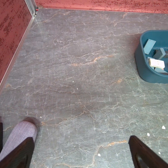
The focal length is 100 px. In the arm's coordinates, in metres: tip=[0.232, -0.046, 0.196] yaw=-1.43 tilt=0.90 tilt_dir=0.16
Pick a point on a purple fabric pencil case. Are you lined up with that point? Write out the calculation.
Purple fabric pencil case: at (21, 135)
Going straight down, the gripper lands at: (83, 136)
Offset right in the image ≈ -0.153 m
Offset up in the image ≈ 0.004 m
Image right, in the arm's axes = (cos(yaw), sin(yaw)) = (cos(-1.43), sin(-1.43)) = (0.140, -0.990)
Image up, in the arm's axes = (-sin(yaw), cos(yaw)) = (0.990, 0.140)
Move = offset right × image right + offset up × image up = -0.153 × (0.140, -0.990) + 0.004 × (0.990, 0.140) = (-0.017, 0.152) m
New position = tip + move = (0.232, -0.046) + (-0.017, 0.152) = (0.215, 0.106) m
Length of the move = √((-0.017)² + 0.152²) = 0.153 m
Lined up (within 0.02 m)? 0.153 ≥ 0.02, so no
